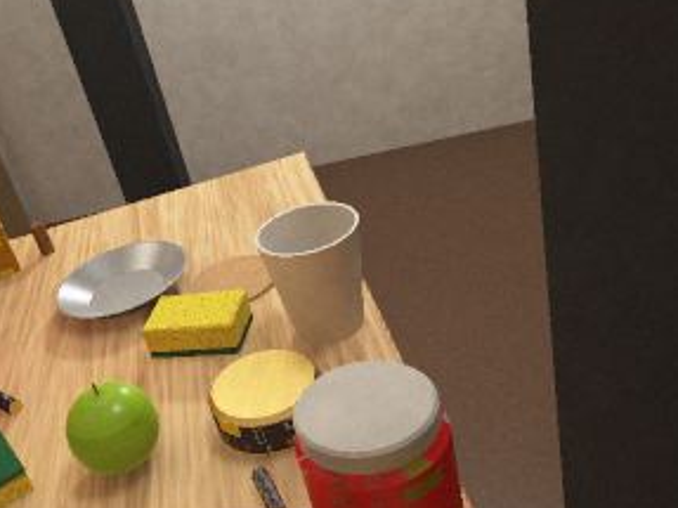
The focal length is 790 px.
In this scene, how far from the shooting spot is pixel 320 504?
1.316 feet

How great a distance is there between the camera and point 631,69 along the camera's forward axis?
811 millimetres

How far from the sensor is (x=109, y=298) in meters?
0.786

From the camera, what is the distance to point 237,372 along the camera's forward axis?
0.584 metres

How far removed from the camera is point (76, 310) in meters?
0.758

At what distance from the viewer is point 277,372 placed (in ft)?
1.887

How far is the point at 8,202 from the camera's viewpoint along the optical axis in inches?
79.22

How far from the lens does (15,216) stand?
6.673 ft
